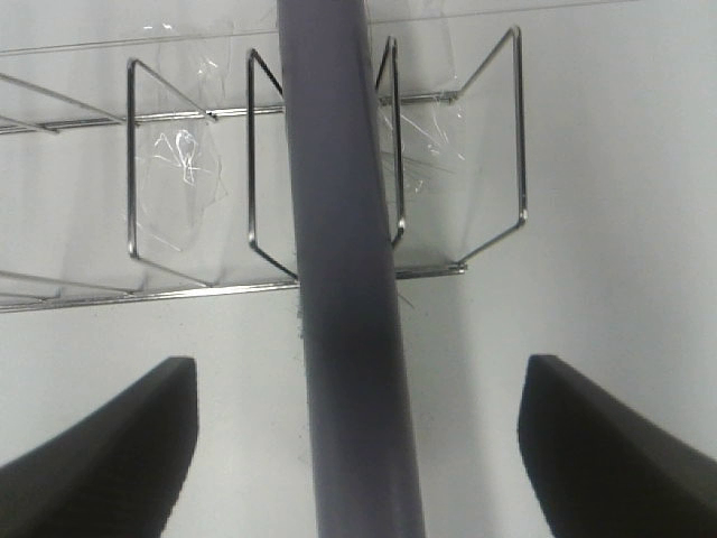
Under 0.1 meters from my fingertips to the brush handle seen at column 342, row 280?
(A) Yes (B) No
A
